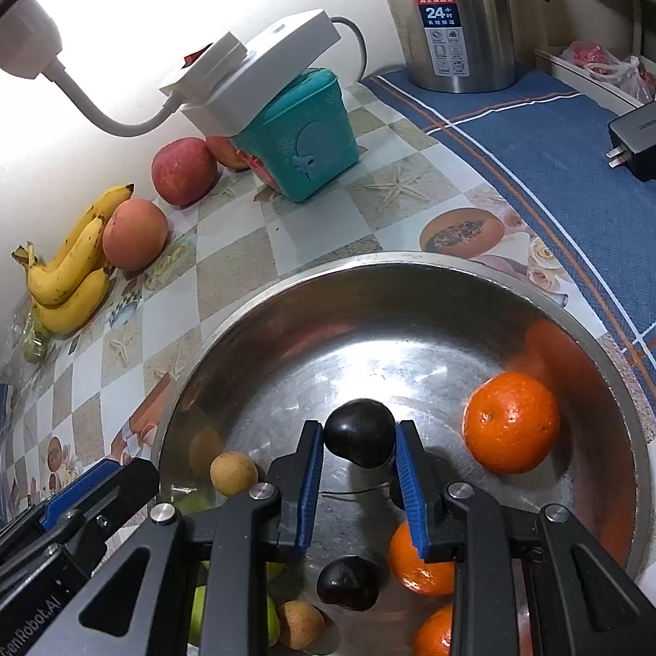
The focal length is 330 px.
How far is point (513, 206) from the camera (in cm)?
17.3
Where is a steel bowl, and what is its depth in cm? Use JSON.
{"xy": [405, 330], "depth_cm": 16.0}
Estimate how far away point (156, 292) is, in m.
0.24
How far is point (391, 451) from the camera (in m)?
0.13
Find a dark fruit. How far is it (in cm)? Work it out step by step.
Position in the image: (361, 428)
Edge pixels: (348, 460), (375, 400)
Span in the image = sqrt((375 - 348)**2 + (460 - 400)**2) = 66 px
True span ~ 2.5 cm
Depth = focal length * true span / span in the image = 330 * 2.5 / 66 = 12.5 cm
